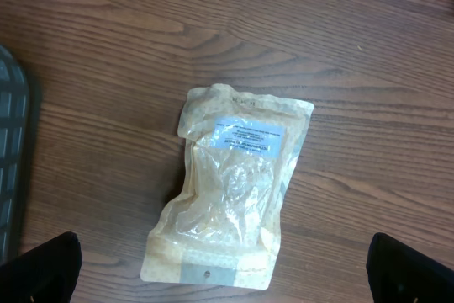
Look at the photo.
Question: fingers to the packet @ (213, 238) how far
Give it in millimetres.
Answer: 207 millimeters

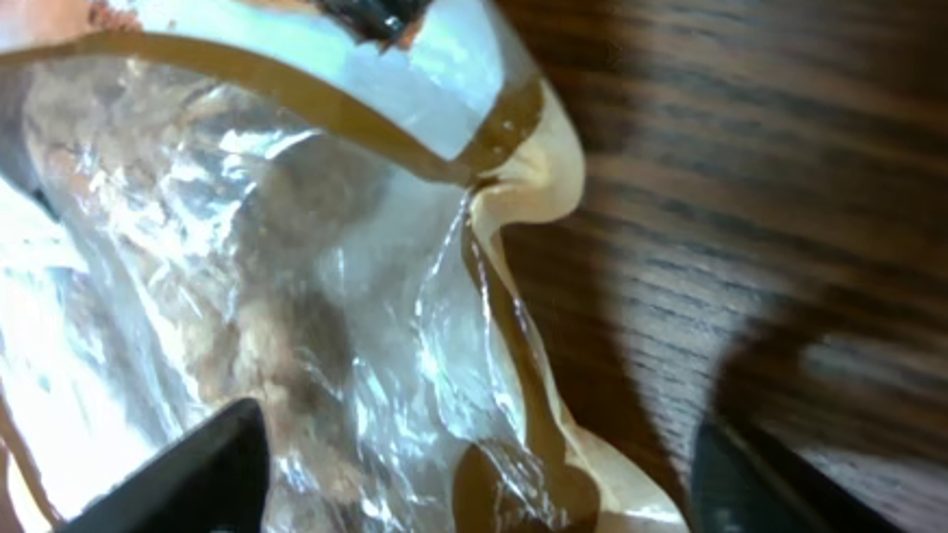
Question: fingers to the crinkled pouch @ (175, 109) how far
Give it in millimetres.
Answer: 61 millimeters

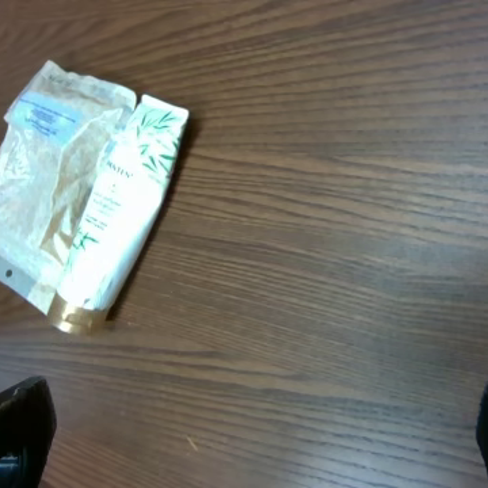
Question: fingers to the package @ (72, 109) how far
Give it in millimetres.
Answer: 390 millimeters

